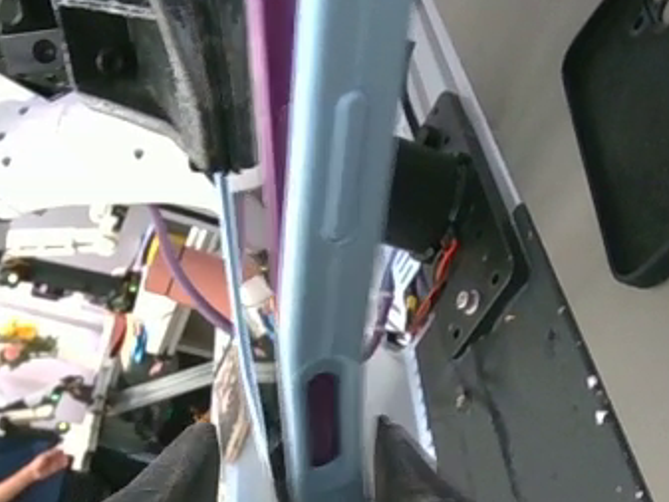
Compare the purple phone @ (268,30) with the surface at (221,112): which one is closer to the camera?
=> purple phone @ (268,30)
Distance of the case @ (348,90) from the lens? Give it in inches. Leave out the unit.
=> 3.1
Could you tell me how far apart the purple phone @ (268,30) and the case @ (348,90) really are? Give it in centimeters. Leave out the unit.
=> 1.5
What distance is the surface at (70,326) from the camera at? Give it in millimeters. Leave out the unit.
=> 3449
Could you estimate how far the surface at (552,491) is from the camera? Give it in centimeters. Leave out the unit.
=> 31.4
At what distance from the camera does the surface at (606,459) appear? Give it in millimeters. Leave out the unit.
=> 293
